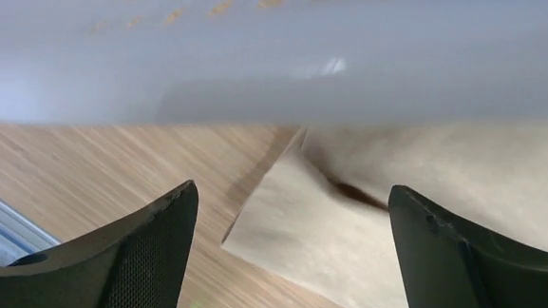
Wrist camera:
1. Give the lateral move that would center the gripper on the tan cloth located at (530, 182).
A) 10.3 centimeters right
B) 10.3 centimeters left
A) 10.3 centimeters right
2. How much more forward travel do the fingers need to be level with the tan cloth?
1.0 centimeters
